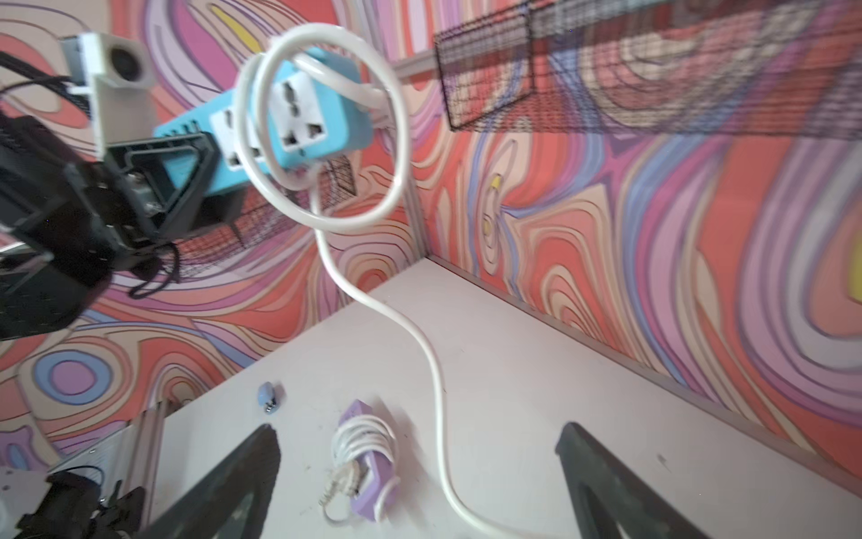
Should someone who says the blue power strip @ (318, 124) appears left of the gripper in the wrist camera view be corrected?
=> No
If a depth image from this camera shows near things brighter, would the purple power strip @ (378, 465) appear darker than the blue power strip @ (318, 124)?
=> Yes
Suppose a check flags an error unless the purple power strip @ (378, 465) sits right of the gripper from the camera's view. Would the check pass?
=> No
